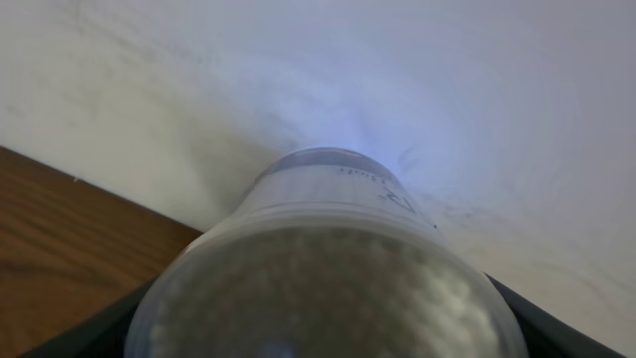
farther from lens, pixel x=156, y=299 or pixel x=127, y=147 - pixel x=127, y=147
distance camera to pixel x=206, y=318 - 6.3 cm
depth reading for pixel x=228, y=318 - 6.3 cm
